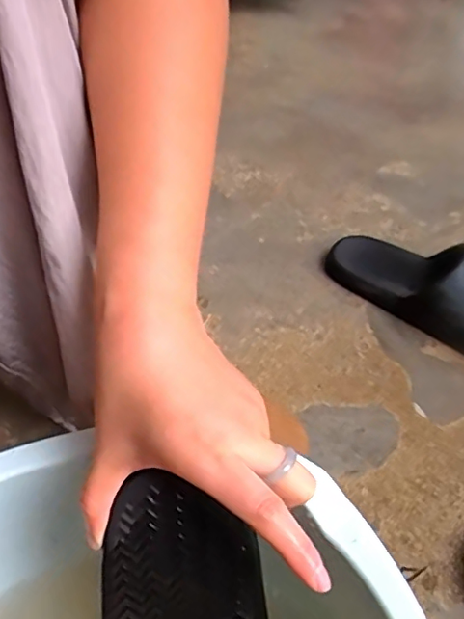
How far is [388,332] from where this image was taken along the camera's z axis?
61.6 cm

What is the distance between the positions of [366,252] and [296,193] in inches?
6.40

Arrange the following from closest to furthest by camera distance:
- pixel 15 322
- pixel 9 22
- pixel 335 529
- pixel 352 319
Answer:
1. pixel 9 22
2. pixel 335 529
3. pixel 15 322
4. pixel 352 319

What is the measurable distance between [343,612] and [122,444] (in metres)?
0.186

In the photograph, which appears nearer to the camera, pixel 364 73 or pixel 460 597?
pixel 460 597

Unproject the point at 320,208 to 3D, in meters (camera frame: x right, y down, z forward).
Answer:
(0.121, -0.135, 0.765)

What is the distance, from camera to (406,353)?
59.3 centimetres

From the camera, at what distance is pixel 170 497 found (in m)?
0.283

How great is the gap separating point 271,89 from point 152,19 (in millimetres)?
789

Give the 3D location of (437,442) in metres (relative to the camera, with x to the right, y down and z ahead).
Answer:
(0.197, 0.127, 0.514)

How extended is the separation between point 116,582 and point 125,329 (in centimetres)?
13.7

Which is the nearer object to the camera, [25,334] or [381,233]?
[25,334]

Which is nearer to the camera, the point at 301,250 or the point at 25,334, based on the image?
the point at 25,334

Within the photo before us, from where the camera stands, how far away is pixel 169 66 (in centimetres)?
29.9

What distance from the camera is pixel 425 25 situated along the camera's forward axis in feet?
4.234

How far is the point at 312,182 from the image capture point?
0.807m

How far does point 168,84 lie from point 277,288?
1.258 ft

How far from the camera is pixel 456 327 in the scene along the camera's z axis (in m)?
0.584

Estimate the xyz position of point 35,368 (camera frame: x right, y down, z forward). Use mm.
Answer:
(-145, 45, 417)

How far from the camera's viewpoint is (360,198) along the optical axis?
791mm

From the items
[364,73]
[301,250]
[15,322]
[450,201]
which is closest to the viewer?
[15,322]

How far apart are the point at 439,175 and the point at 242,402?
0.697 m

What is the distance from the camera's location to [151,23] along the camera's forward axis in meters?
0.295
